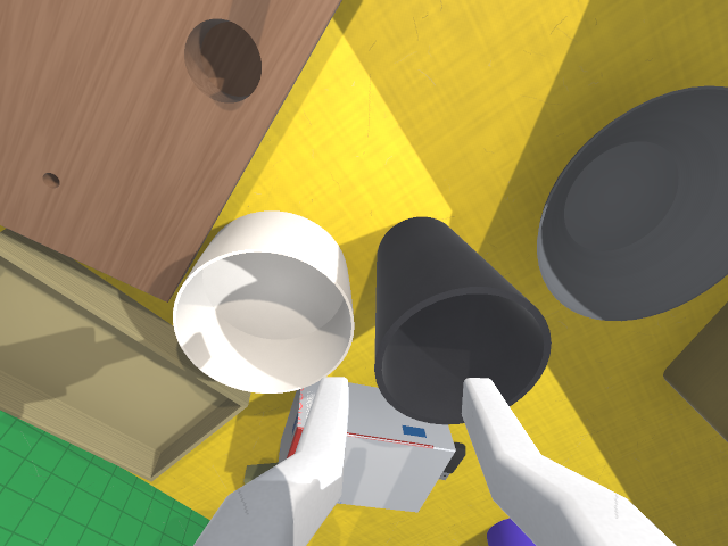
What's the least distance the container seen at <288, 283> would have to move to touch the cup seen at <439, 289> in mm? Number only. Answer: 12
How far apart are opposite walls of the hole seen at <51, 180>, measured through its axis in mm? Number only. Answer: 7
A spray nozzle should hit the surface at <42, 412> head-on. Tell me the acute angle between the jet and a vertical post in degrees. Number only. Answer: 90
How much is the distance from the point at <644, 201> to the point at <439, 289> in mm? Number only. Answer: 162
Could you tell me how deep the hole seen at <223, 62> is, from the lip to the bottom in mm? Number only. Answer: 25
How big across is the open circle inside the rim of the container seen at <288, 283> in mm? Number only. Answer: 85
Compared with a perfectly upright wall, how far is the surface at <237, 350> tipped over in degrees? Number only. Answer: 1
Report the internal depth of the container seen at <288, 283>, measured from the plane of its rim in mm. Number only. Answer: 44
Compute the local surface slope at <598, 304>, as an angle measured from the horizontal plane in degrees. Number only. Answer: 53
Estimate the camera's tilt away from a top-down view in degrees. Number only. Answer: 30
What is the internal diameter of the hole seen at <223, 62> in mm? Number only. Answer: 30
